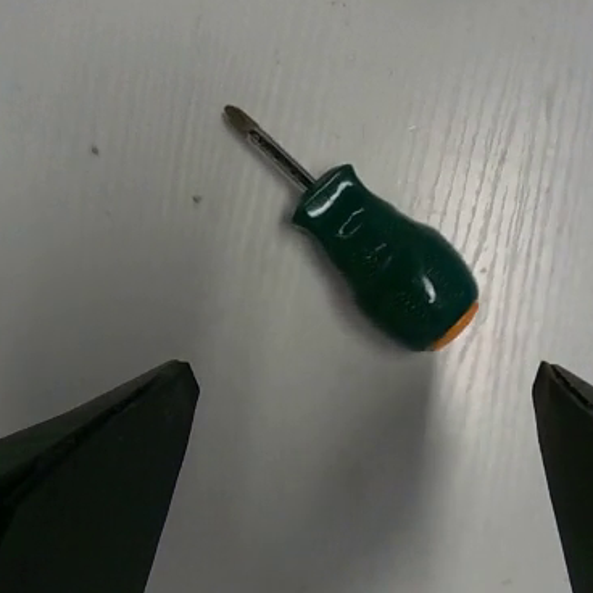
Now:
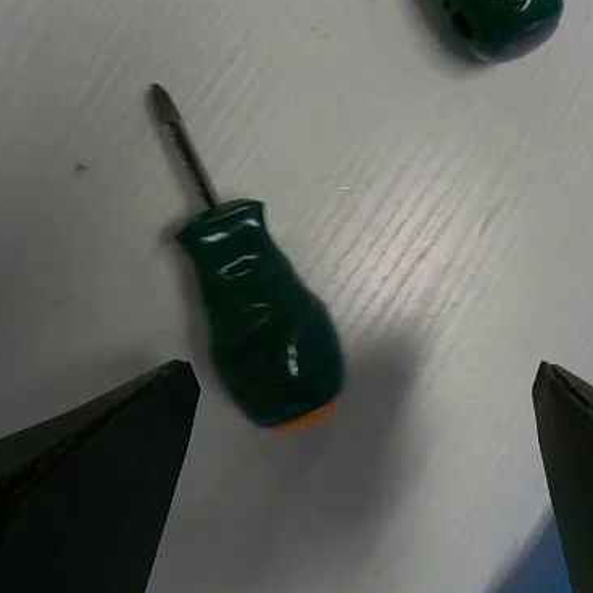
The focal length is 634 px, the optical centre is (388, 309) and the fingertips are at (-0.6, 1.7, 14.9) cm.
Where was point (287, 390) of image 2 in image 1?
[430, 311]
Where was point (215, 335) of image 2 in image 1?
[354, 286]
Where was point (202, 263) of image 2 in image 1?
[320, 233]
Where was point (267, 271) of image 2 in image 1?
[376, 219]
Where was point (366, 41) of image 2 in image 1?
out of view
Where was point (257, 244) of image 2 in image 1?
[359, 200]
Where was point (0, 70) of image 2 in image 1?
[109, 148]
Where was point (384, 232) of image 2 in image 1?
[461, 152]
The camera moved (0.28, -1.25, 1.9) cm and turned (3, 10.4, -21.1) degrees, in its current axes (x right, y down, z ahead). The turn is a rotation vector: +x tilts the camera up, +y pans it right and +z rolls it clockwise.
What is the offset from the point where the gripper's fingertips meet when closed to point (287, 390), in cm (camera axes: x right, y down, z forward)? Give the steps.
Match in image 1: (430, 311)
Lens distortion: small
Without the rotation = (430, 311) rotated by (-3, -10.4, 21.1) degrees = (307, 338)
Disparity in y = 338 - 390 = -52 px
Pixels from centre = 338 - 309 = 29 px
Depth = (focal length × move down - pixels from centre × move ahead) / disparity = (634 × (-1.25) - 29 × 1.9) / (-52) = (-792.5 - 55.1) / (-52) = -847.6 / (-52) = 16.3 cm
Right of the camera = (x - centre x) × depth / focal length = (287 - 388) × 16.3 / 634 = -2.6 cm
Down from the camera = (y - centre y) × depth / focal length = (390 - 309) × 16.3 / 634 = 2.1 cm
Offset = (right, down, depth) - fingertips = (-2.6, 2.1, 16.3) - (-0.6, 1.7, 14.9) = (-2.0, 0.4, 1.4) cm
Would closing now pinch that exact spot? maybe
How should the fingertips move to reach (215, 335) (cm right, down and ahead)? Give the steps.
Match in image 1: (354, 286)
Lens distortion: small
Without the rotation = (354, 286) rotated by (-3, -10.4, 21.1) degrees = (244, 286)
Disparity in y = 286 - 335 = -49 px
Pixels from centre = 286 - 309 = -23 px
Depth = (focal length × move down - pixels from centre × move ahead) / disparity = (634 × (-1.25) - (-23) × 1.9) / (-49) = (-792.5 - (-43.7)) / (-49) = -748.8 / (-49) = 15.3 cm
Right of the camera = (x - centre x) × depth / focal length = (215 - 388) × 15.3 / 634 = -4.2 cm
Down from the camera = (y - centre y) × depth / focal length = (335 - 309) × 15.3 / 634 = 0.6 cm
Offset = (right, down, depth) - fingertips = (-4.2, 0.6, 15.3) - (-0.6, 1.7, 14.9) = (-3.6, -1.1, 0.4) cm
Would closing now pinch that exact spot? maybe
